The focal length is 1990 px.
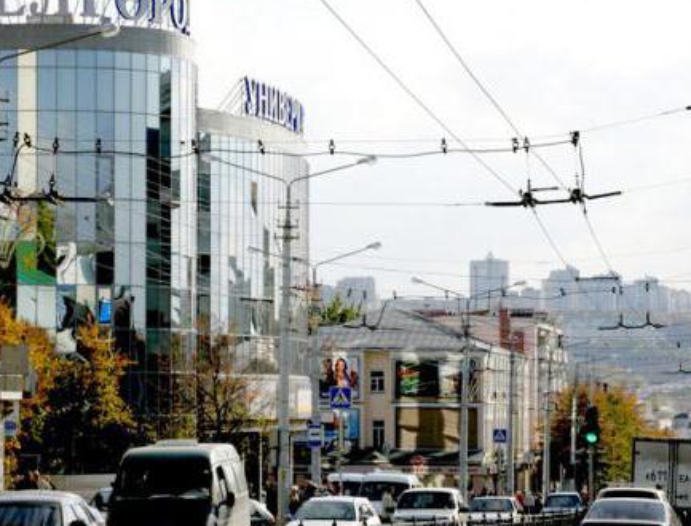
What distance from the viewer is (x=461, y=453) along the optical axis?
74.3m

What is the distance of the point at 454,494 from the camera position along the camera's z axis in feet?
174

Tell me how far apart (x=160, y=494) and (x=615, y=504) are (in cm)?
822

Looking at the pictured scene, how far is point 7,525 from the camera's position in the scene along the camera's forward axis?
2771 cm

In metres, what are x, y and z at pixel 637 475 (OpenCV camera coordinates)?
(8.40, 6.13, 57.49)

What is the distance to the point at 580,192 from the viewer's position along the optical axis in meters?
37.1

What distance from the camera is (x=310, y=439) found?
184 feet

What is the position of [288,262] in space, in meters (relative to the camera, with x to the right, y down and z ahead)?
(-1.61, -0.02, 55.83)

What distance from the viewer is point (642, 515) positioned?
34686 millimetres

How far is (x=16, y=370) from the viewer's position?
41.0m

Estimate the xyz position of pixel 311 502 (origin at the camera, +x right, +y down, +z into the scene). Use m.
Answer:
(-0.72, 5.20, 42.95)

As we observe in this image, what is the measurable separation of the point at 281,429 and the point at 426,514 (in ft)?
16.2

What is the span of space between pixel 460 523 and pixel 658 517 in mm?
6742

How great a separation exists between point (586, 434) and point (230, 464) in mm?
18236

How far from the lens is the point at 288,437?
53.9 metres

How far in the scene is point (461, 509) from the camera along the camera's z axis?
181ft

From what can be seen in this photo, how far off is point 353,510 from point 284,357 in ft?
44.5
